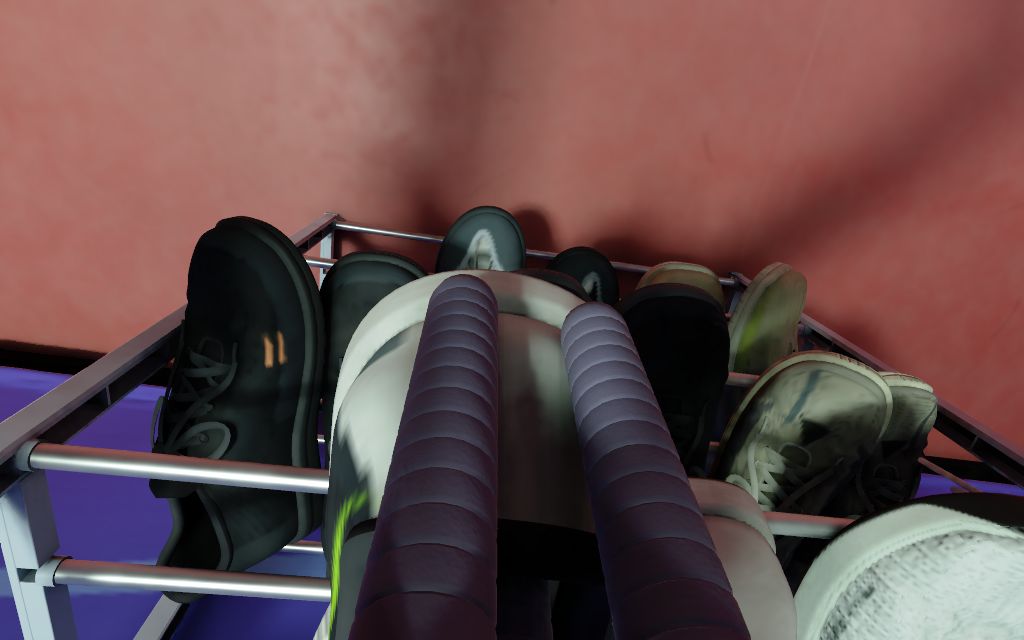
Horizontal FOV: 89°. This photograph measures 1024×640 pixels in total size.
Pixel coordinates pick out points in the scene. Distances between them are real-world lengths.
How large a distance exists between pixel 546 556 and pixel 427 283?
90mm

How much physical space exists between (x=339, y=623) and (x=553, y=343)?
0.080m

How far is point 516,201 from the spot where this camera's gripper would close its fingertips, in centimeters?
72.0

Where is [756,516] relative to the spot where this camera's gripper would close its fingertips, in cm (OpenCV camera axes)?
(12.2, 9.5, 12.2)

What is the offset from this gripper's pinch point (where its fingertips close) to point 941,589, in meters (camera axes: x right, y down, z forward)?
(0.205, 0.126, 0.109)

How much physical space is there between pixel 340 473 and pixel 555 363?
5.7 cm

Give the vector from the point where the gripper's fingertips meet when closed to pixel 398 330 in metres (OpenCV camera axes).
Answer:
(-0.034, -0.001, 0.004)

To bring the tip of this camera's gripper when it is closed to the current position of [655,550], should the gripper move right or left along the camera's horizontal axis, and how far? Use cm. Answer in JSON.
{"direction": "right", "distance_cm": 1.7}

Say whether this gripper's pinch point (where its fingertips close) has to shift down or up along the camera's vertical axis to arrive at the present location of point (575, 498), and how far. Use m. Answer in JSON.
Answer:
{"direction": "down", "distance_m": 0.031}

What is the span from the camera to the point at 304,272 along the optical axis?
36.0 cm

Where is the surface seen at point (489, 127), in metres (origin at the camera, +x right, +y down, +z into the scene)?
(-0.034, -0.293, 0.790)

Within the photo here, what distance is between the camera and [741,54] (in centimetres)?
77.2

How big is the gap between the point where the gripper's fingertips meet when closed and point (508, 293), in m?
0.014

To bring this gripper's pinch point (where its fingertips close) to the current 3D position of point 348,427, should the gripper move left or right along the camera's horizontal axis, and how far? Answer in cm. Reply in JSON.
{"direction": "left", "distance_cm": 4.0}

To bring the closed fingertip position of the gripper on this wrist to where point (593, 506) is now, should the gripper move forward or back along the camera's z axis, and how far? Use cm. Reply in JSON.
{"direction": "back", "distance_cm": 5.6}

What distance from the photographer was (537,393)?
11.7 centimetres

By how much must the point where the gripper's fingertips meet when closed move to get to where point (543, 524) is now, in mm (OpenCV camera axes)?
(4, 32, -49)

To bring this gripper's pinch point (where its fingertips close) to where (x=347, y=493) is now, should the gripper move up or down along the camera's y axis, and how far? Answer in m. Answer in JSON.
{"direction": "down", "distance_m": 0.035}

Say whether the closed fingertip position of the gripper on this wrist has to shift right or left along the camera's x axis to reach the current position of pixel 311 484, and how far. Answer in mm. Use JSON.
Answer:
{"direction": "left", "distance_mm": 106}

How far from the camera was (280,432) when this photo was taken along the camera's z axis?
39.4 centimetres
